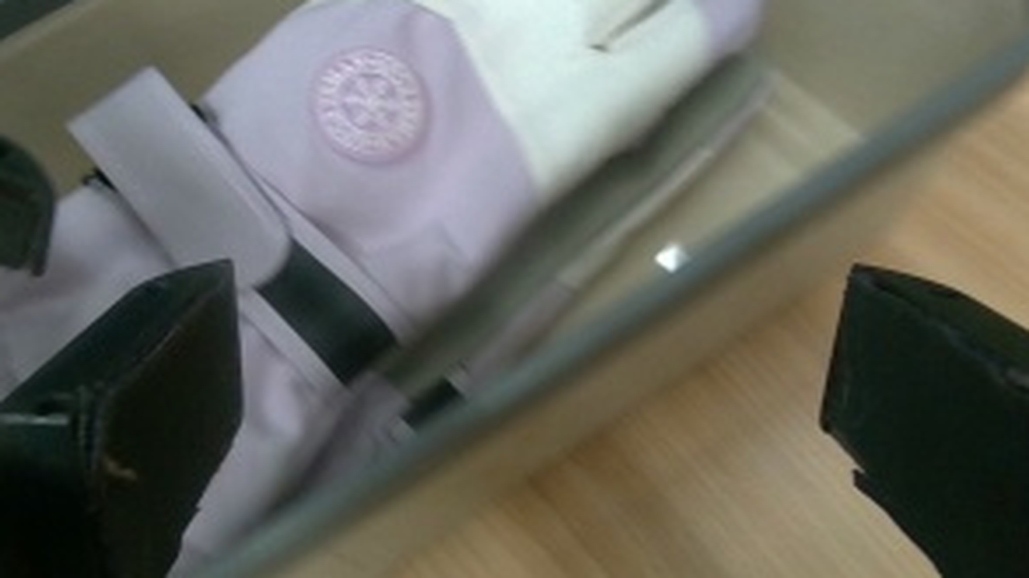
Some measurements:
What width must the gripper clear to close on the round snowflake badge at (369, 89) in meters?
0.027 m
